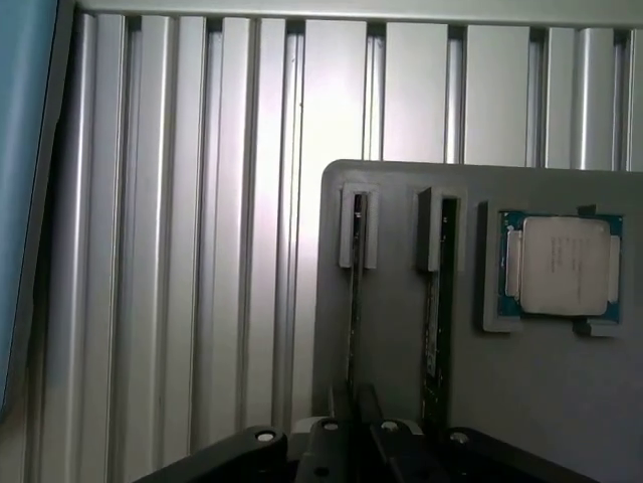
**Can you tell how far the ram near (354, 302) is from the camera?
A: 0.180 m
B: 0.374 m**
A: 0.180 m

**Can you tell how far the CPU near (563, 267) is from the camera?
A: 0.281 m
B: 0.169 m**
B: 0.169 m

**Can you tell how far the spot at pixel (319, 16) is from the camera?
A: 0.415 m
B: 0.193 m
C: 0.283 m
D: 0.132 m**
B: 0.193 m

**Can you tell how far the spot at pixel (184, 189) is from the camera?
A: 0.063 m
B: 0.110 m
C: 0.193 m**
C: 0.193 m

